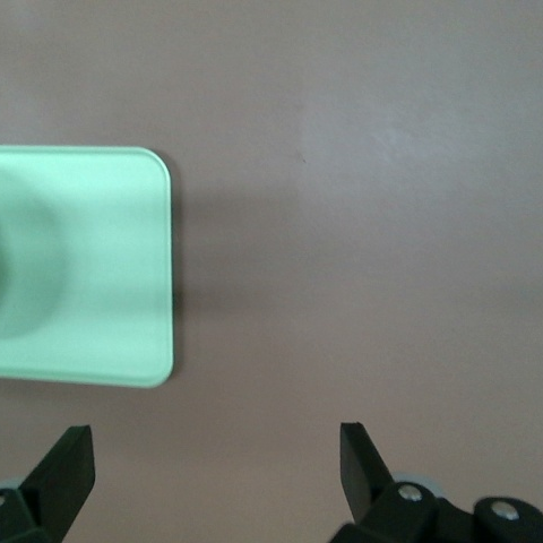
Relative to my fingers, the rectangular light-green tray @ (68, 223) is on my left.
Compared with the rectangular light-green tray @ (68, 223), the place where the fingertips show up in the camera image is lower.
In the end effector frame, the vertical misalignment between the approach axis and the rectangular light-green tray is 3 inches up.
